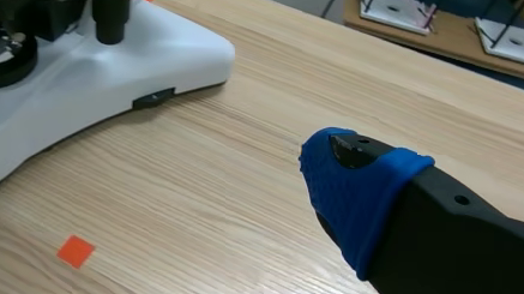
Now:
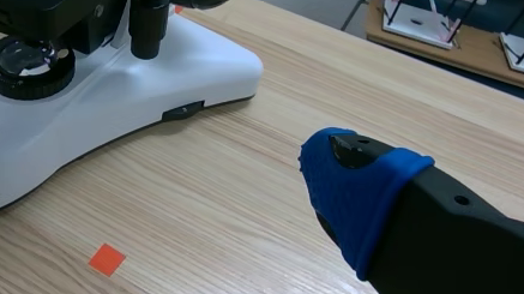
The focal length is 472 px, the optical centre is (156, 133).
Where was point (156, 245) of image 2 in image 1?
[127, 235]
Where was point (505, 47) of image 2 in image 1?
[480, 32]
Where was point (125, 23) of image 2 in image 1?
[89, 9]
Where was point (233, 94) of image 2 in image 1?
[205, 80]
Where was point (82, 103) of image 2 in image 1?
[46, 92]
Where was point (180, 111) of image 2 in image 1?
[150, 98]
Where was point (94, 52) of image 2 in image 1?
[58, 39]
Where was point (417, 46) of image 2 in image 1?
[394, 32]
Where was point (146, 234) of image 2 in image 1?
[117, 224]
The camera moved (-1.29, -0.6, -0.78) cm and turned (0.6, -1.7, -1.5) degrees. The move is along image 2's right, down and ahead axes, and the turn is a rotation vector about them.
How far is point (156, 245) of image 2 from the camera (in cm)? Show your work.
Match in image 1: (127, 235)
Lens distortion: small
Corrected for the turn = (127, 235) rotated by (-0.6, 1.7, 1.5) degrees = (138, 239)
Parallax in x = 138 - 156 = -18 px
Pixels from centre = 138 - 156 = -18 px
Depth = (focal length * move right - pixels from centre * move ahead) / parallax = (472 * (-1.29) - (-18) * (-0.78)) / (-18) = (-608.88 - 14.04) / (-18) = -622.92 / (-18) = 34.6 cm
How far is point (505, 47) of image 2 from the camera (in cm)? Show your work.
Match in image 1: (480, 32)
Lens distortion: too large to triangulate
Depth by eye ~ 109.2 cm
